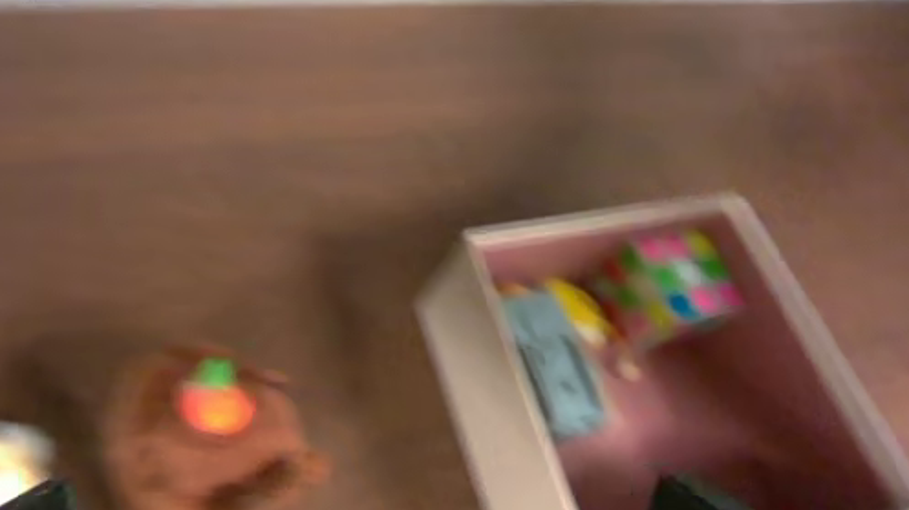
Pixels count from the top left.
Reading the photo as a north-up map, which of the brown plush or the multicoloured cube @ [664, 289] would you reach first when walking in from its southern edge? the brown plush
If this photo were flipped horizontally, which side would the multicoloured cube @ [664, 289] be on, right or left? left
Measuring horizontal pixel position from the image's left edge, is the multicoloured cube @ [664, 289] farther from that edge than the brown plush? yes
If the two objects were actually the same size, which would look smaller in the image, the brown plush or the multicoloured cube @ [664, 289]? the multicoloured cube
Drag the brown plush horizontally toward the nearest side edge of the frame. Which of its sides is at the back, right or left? right
